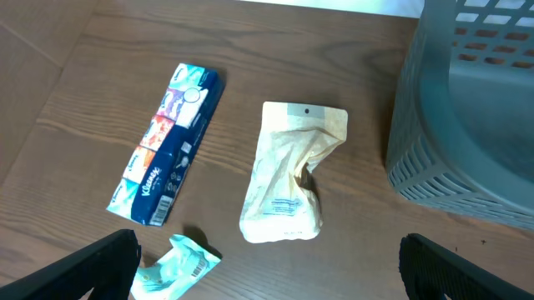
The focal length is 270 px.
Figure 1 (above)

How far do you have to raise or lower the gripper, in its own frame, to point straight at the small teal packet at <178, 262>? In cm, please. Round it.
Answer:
Down: 24 cm
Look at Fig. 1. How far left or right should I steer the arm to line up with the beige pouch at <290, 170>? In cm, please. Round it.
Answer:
Right: 3 cm
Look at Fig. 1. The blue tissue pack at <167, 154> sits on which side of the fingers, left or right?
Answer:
Left
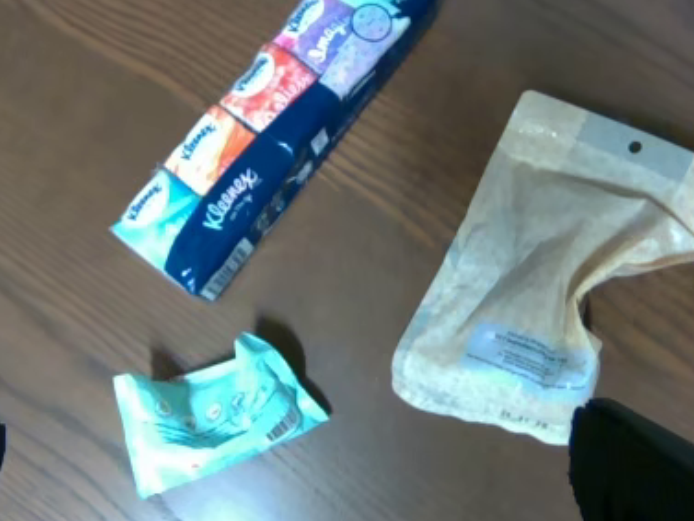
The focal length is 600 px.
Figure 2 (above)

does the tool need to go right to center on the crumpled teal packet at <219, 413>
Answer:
No
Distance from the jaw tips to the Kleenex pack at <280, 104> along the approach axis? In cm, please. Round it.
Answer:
31 cm
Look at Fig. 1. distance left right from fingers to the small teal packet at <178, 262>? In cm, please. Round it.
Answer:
Left: 13 cm
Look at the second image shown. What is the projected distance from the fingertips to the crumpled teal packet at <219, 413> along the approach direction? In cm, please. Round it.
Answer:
21 cm
